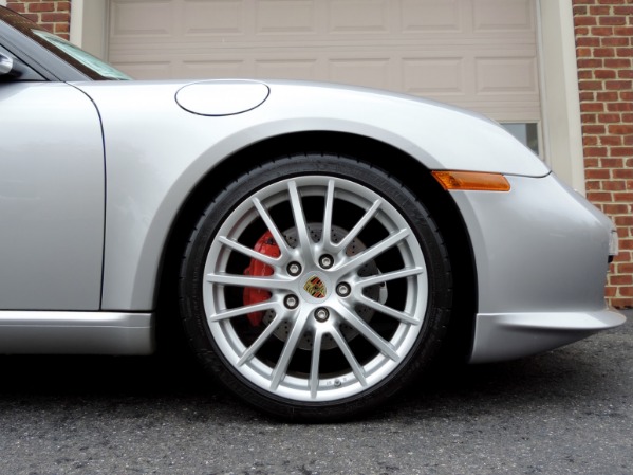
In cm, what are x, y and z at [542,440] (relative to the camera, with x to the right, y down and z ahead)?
(58, 52, 128)

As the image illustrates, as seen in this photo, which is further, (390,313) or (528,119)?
(528,119)

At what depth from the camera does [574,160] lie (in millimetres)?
3678

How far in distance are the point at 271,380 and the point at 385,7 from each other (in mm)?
3595

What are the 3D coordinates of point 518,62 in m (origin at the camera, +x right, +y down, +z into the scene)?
(1.65, -1.42, 4.08)

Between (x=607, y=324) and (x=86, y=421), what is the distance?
58.6 inches

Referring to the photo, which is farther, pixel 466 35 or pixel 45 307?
pixel 466 35

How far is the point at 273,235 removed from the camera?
139 cm

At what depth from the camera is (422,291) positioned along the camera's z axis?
138 centimetres

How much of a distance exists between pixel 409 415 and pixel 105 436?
2.73 ft

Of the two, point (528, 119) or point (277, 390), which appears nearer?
point (277, 390)

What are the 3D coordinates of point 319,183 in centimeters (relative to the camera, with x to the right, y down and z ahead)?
(1, -15, 143)

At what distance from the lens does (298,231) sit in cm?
138

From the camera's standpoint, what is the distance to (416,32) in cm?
408

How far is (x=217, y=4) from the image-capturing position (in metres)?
4.11

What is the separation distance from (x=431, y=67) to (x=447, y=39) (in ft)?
0.86

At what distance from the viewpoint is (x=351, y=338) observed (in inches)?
58.2

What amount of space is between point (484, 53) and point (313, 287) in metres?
3.44

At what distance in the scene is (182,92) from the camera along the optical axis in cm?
147

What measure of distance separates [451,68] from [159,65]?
238 centimetres

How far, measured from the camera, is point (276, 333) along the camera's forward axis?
144 cm
